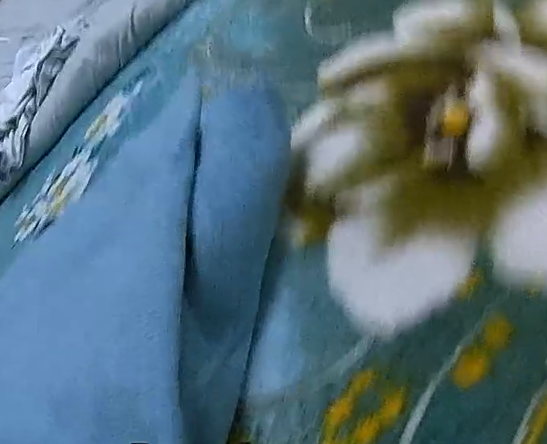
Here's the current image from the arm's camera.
How much distance separates the camera from the spot at pixel (362, 46)? ~0.229 meters.
In the actual world, the spot at pixel (362, 46) is how far from the spot at pixel (357, 29)? ~0.020 meters.
is the spot at pixel (357, 29) behind the spot at pixel (240, 370) depth-wise
Answer yes or no. Yes.
Give me the depth of the spot at pixel (317, 253). ~0.172 meters.
